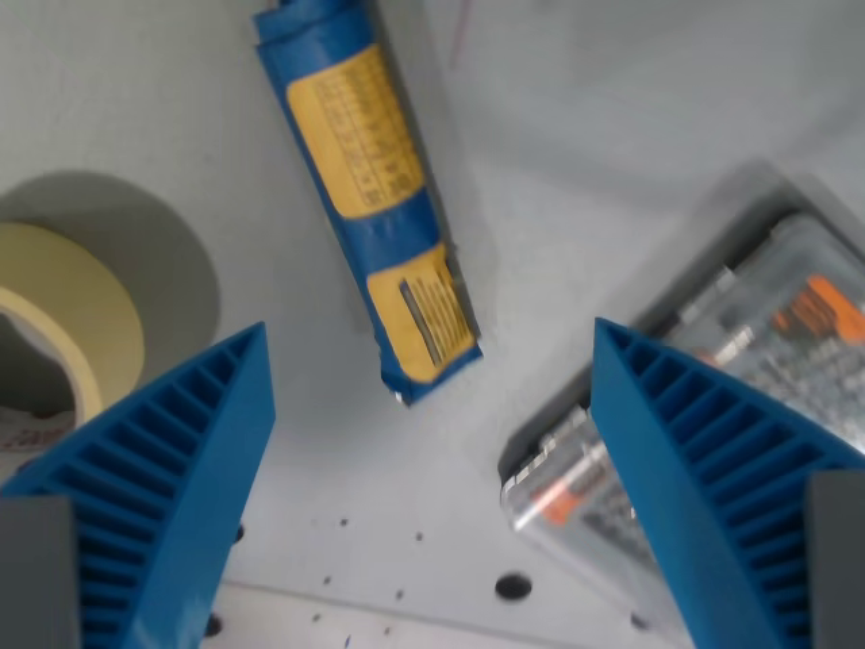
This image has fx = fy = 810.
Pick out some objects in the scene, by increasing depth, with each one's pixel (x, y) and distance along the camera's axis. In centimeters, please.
1. blue battery pack: [323, 62]; 26.1 cm
2. masking tape roll: [50, 285]; 28.9 cm

